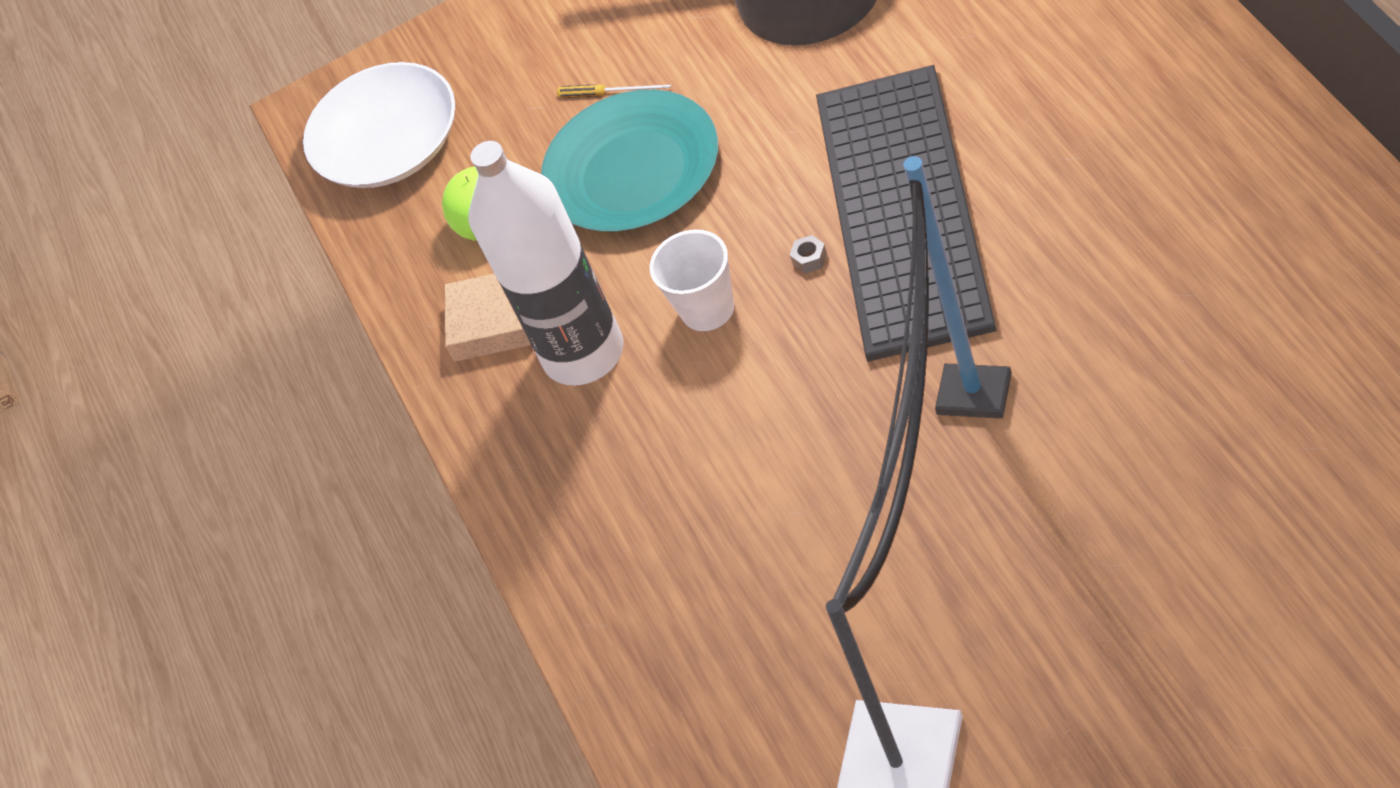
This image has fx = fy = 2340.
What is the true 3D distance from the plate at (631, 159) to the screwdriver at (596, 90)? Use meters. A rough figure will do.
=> 0.1
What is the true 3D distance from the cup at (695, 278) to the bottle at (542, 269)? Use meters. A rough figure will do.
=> 0.2
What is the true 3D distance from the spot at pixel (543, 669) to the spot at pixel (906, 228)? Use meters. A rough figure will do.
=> 0.6
